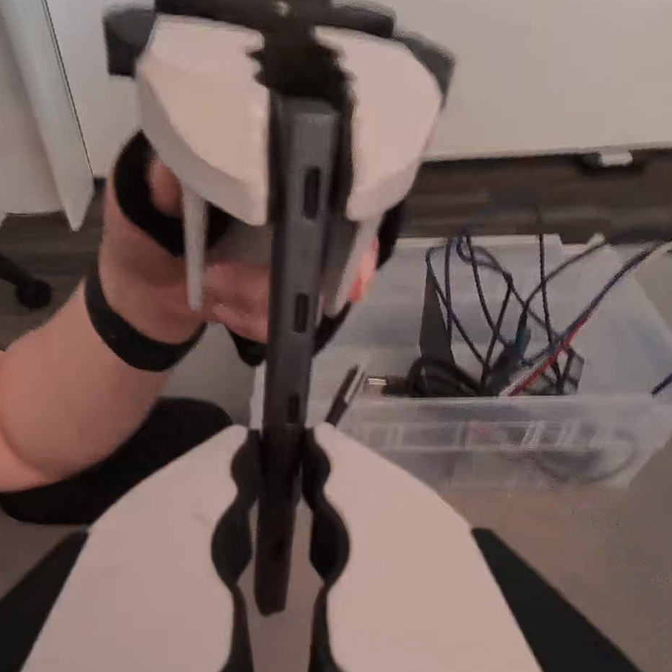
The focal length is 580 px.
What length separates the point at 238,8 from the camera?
0.182 metres

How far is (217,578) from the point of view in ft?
0.260

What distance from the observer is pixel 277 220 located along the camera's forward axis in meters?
0.106

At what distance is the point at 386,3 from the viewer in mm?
2673

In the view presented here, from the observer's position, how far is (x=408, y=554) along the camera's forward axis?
0.285ft

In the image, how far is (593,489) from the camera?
440mm

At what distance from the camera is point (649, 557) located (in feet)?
1.279

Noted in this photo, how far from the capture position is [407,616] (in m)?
0.074

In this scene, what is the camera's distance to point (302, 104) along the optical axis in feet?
0.348
